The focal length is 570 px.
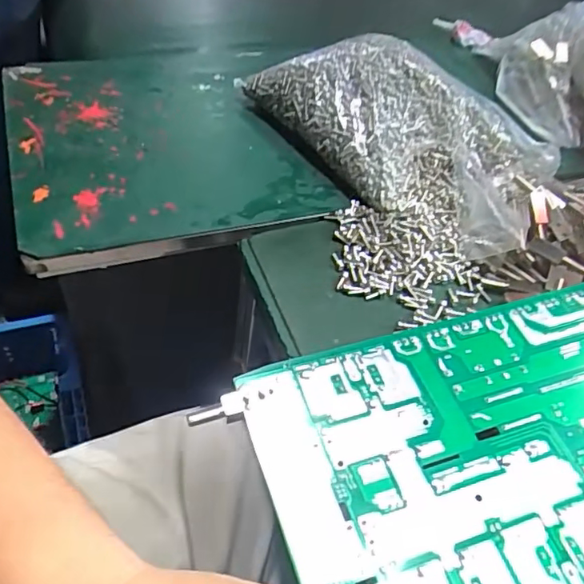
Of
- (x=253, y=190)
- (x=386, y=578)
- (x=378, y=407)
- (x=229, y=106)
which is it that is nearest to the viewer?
(x=386, y=578)

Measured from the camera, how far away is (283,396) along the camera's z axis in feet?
1.151

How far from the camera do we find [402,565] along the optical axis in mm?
291

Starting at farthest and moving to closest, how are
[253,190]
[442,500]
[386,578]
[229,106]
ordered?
[229,106] > [253,190] > [442,500] > [386,578]

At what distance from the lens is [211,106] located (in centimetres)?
59.2

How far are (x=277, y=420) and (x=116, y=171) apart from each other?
0.985ft

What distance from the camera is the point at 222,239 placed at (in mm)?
492

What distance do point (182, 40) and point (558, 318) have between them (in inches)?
21.63

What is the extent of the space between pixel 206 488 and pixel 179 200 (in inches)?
10.01

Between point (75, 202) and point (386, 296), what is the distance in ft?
0.913

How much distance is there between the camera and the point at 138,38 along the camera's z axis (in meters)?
0.711

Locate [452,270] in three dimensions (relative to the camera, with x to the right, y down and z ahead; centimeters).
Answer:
(13.4, -1.8, 47.5)

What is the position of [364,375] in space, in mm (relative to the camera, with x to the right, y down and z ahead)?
(46, 54, 363)

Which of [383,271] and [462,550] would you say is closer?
[462,550]

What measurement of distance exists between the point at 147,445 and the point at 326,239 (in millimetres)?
242

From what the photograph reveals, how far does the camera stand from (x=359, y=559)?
29.3 centimetres

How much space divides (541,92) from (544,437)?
0.416 metres

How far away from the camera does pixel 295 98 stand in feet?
1.803

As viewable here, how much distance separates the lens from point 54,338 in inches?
36.93

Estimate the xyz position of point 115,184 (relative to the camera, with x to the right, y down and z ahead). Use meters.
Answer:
(-0.158, -0.097, 0.508)

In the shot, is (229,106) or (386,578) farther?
(229,106)

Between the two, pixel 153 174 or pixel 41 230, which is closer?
pixel 41 230

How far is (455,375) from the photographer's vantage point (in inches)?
14.39
